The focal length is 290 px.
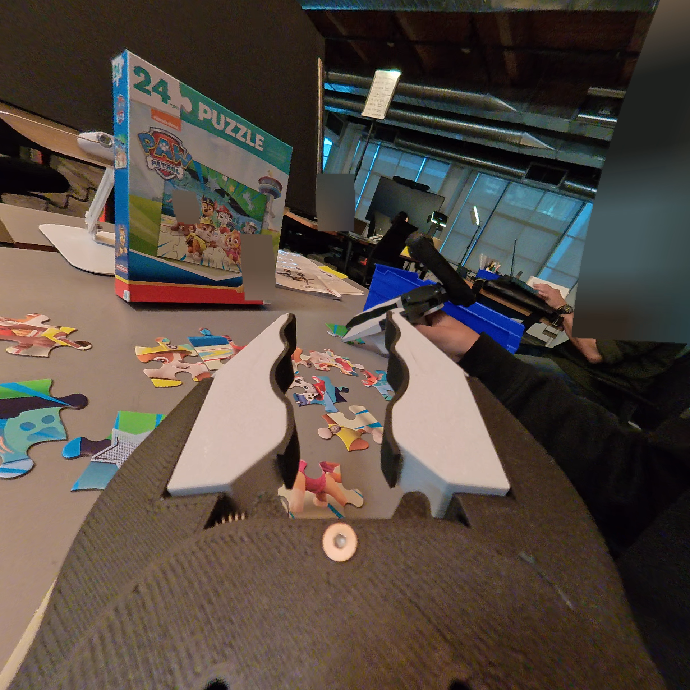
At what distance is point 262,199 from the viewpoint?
0.369m

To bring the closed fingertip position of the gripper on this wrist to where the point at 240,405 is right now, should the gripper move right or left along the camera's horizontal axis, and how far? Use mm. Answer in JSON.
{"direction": "left", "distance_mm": 30}

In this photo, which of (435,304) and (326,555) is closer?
(326,555)

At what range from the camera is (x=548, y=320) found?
4.971ft

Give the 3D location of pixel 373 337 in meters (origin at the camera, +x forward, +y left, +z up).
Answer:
(0.433, -0.043, 0.011)

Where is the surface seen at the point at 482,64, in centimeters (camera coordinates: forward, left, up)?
(382.4, -181.1, 370.6)

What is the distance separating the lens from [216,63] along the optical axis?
1.168 feet

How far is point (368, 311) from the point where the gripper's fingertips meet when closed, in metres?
0.329

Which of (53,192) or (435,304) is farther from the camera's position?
(53,192)

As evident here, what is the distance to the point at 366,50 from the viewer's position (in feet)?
14.566

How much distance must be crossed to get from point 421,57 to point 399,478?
19.311 feet

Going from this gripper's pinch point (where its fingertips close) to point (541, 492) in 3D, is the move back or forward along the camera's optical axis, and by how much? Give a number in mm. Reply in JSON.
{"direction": "back", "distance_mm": 91}

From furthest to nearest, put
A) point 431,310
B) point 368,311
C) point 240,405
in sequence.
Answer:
point 368,311, point 431,310, point 240,405

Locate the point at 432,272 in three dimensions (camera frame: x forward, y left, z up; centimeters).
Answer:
(39.7, -12.0, 10.0)

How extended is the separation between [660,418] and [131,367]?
64.95 inches

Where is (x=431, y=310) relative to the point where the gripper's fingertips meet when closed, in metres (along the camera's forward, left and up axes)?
(0.249, -0.120, 0.033)

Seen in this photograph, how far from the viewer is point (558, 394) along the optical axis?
1.193ft

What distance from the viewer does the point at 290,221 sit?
2.528 meters

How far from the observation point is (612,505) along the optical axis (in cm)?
31.1

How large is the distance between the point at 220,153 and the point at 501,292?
1.623m

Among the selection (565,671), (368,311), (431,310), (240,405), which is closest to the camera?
(565,671)

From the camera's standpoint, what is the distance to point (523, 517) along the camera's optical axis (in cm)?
5.8

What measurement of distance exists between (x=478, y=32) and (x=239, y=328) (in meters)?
5.031

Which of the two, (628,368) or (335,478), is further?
(628,368)

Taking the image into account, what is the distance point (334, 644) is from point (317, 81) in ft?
2.191

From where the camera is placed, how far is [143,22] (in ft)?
0.963

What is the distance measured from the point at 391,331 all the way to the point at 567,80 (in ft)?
17.807
